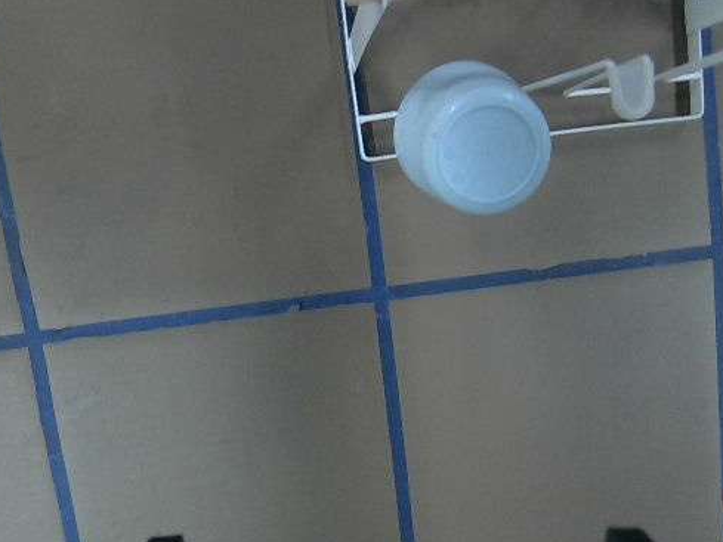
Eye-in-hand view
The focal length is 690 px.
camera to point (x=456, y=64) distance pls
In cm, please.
about 36.5cm

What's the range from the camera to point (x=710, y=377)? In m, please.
about 0.494m

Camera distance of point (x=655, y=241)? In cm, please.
about 48.1cm

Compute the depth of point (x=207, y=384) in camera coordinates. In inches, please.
about 18.5in

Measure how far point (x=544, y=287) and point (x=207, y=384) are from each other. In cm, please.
about 24.3cm

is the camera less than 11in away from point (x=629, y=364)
nope

